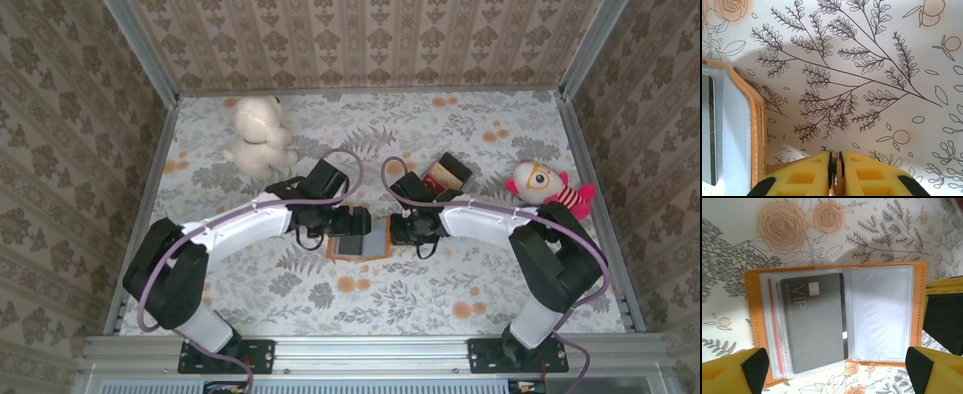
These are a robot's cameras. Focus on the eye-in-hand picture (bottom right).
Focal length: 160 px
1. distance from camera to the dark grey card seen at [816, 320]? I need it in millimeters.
142
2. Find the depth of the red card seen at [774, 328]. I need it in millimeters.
133
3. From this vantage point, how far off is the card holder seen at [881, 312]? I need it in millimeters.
149
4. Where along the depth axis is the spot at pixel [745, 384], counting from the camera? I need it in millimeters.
71
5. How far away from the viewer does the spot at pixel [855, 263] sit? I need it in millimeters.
162
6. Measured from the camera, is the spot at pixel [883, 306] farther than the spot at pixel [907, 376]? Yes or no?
No
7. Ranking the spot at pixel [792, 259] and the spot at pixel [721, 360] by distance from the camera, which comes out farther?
spot at pixel [792, 259]
